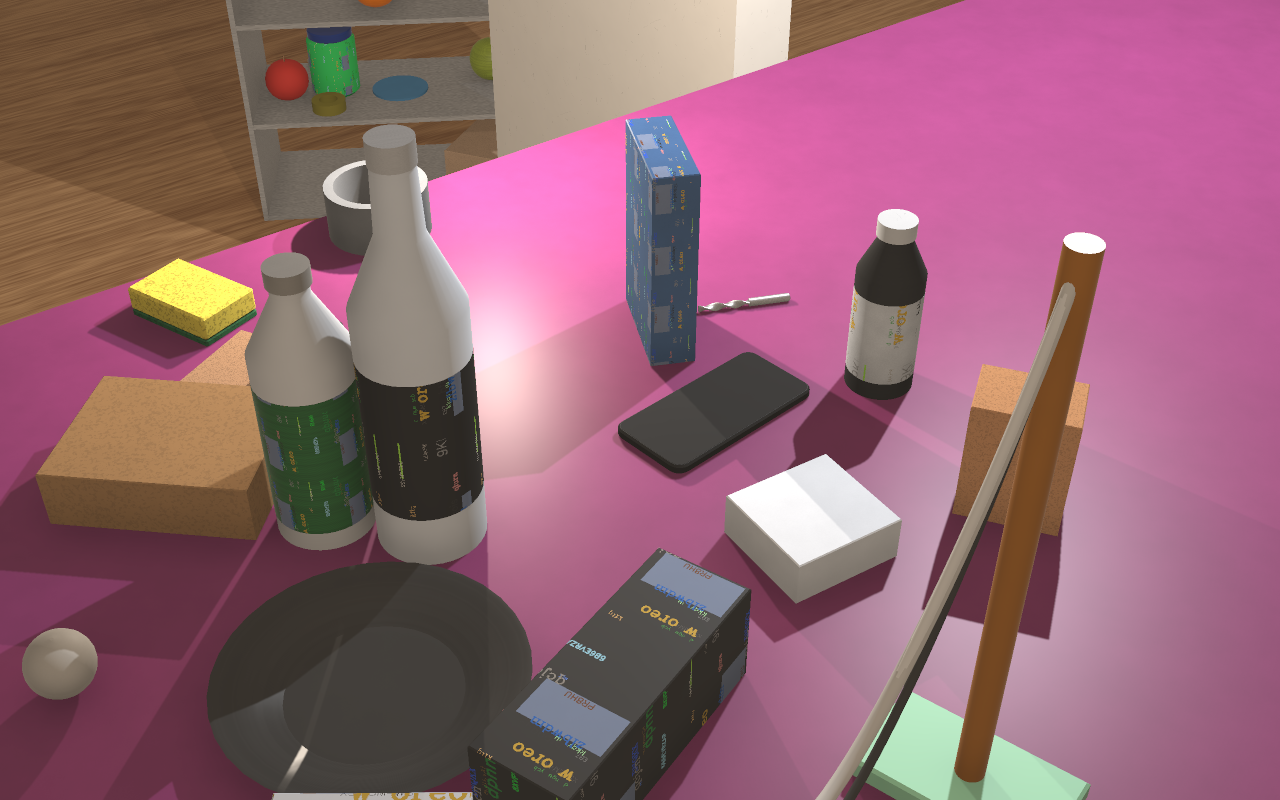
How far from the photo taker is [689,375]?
1158 mm

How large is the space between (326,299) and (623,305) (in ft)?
0.836

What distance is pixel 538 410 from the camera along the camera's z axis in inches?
44.12

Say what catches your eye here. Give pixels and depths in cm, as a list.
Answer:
- box (161,461): 99.9 cm
- sponge (192,302): 119.0 cm

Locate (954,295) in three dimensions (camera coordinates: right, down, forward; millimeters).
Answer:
(271, -90, 1252)

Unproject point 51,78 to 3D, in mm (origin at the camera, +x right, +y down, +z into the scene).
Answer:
(-1242, -679, 3064)

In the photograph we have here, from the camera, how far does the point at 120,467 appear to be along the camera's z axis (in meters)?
0.994

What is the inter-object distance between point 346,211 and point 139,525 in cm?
38.2

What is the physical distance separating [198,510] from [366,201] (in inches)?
17.87

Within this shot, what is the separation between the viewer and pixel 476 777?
77.9 cm

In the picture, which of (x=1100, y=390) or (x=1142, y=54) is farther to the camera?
(x=1142, y=54)

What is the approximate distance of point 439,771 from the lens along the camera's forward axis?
2.702 ft

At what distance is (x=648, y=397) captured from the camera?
113.4cm

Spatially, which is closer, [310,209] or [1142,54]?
[1142,54]

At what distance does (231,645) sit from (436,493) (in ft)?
0.519

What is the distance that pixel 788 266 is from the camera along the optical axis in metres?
1.289

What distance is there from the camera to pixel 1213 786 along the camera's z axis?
0.839 m

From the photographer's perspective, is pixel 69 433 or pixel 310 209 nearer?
pixel 69 433
